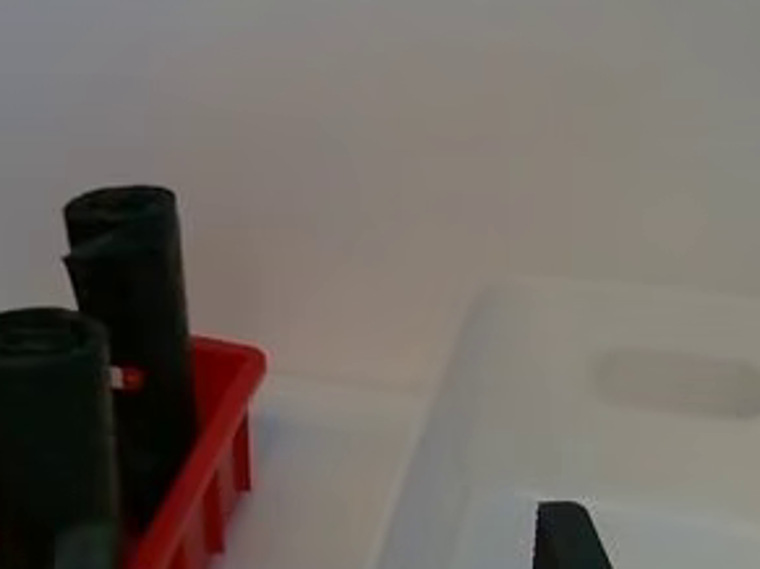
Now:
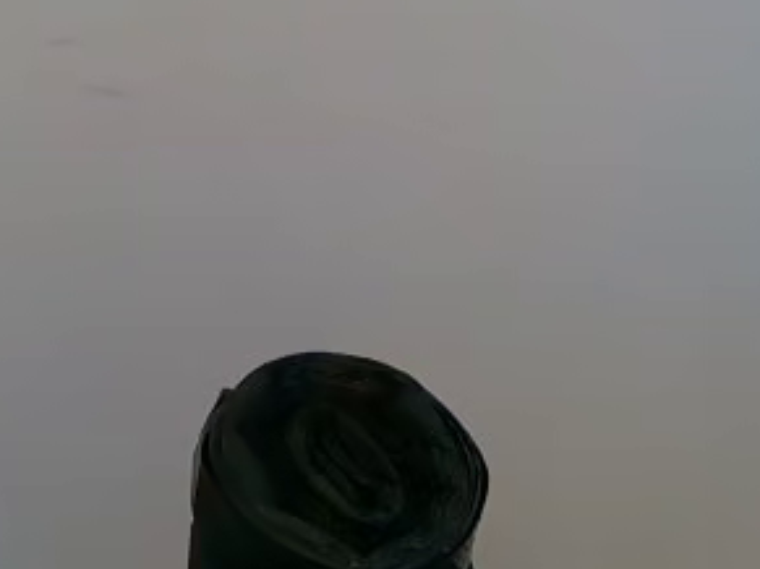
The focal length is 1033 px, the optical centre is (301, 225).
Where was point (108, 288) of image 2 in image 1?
out of view
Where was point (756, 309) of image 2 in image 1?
out of view
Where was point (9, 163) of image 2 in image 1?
out of view
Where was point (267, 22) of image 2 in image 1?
out of view
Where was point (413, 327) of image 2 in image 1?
out of view
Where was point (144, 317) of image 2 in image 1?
out of view
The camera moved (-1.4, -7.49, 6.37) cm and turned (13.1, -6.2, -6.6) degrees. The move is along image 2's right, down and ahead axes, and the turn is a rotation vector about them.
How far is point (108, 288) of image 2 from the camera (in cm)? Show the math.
Match in image 1: out of view, so can't triangulate
Depth ≈ 53.7 cm
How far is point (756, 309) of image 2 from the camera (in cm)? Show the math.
Match in image 1: out of view, so can't triangulate
Depth ≈ 41.8 cm
